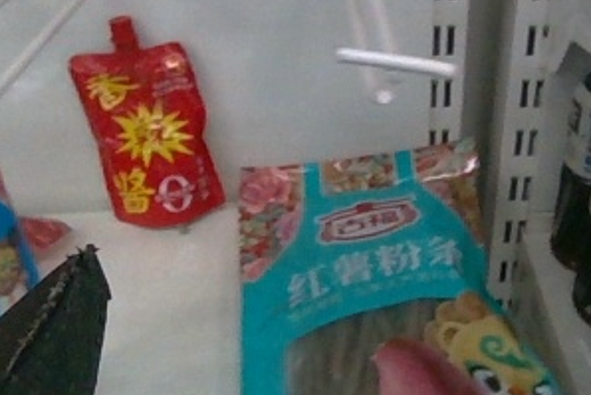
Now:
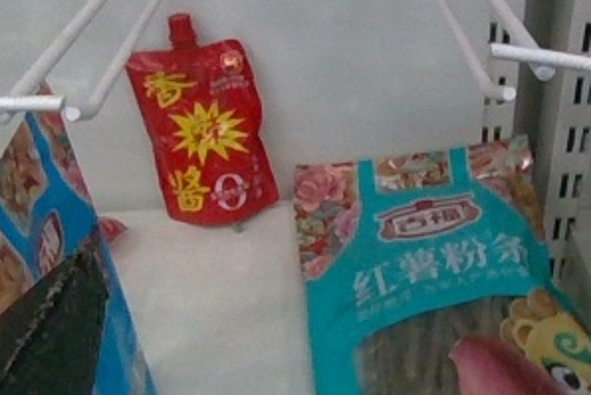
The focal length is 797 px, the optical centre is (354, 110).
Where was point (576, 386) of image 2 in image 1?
[496, 388]
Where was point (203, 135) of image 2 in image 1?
[147, 138]
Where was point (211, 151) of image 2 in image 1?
[155, 153]
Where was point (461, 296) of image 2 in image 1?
[390, 299]
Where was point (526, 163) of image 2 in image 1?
[471, 166]
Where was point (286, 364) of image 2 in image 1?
[218, 365]
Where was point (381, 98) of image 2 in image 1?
[327, 100]
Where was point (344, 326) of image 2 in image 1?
[275, 328]
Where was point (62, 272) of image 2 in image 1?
on the gripper
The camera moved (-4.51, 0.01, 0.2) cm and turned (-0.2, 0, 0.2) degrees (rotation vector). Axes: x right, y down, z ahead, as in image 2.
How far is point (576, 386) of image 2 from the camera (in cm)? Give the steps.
In image 1: (496, 388)
Lens distortion: small
Corrected for the turn = (496, 388) rotated by (0.2, 0, -0.2) degrees = (497, 384)
Disparity in x = 497 - 576 = -79 px
Pixels from centre = 497 - 354 = 143 px
Depth = (focal length · move right - pixels from centre · move ahead) / disparity = (797 · (-4.51) - 143 · 0.2) / (-79) = (-3594.47 - 28.6) / (-79) = -3623.07 / (-79) = 45.9 cm
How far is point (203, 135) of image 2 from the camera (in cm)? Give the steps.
In image 1: (147, 138)
Lens distortion: small
Corrected for the turn = (147, 138) rotated by (0.2, 0, -0.2) degrees = (147, 136)
Disparity in x = 147 - 203 = -56 px
Pixels from centre = 147 - 354 = -207 px
Depth = (focal length · move right - pixels from centre · move ahead) / disparity = (797 · (-4.51) - (-207) · 0.2) / (-56) = (-3594.47 - (-41.4)) / (-56) = -3553.07 / (-56) = 63.4 cm
